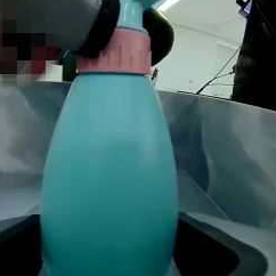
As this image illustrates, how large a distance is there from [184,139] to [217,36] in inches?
193.68

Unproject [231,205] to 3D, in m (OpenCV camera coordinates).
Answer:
(0.106, 0.076, 0.181)

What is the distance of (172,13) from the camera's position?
3512 mm

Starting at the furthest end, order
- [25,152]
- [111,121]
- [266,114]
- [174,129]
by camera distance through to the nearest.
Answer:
[174,129]
[25,152]
[266,114]
[111,121]

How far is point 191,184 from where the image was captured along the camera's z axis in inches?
9.71

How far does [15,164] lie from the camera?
20.8 centimetres

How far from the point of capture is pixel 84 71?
0.061 metres

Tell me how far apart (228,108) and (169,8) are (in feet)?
14.265

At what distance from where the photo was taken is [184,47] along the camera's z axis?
3.699 meters

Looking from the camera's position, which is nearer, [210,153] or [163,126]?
[163,126]

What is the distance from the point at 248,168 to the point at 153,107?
15.0 cm

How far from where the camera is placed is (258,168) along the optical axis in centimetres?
14.9

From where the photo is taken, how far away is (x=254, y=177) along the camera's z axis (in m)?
0.153

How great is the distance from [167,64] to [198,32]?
1294 mm

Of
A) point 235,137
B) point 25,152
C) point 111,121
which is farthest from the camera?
point 25,152

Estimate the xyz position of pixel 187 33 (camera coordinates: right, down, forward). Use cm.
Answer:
(124.3, -244.6, 369.9)

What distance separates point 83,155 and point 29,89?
186 millimetres

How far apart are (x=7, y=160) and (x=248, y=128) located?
30.2 centimetres

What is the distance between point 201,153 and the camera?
0.796ft

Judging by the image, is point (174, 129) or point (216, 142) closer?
point (216, 142)

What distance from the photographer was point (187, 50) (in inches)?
147.01

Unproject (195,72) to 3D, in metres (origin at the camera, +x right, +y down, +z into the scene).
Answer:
(1.374, -1.512, 3.855)

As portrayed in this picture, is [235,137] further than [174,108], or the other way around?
[174,108]
